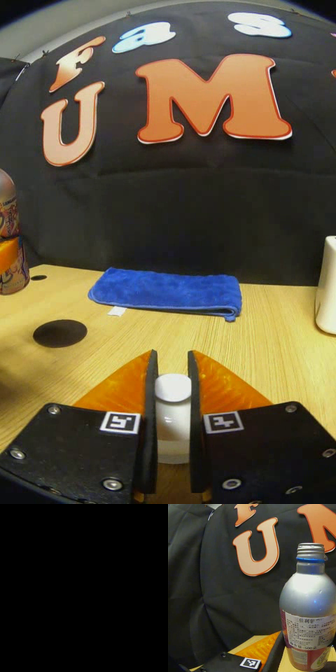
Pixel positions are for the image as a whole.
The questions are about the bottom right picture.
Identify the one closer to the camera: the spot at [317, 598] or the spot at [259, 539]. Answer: Should be the spot at [317, 598].
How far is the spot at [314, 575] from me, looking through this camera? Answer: Depth: 83 mm.
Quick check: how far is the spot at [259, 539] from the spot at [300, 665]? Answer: It comes to 627 mm.
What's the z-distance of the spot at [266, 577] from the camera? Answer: Close to 572 mm.
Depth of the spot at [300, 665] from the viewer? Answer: 113 mm or so.
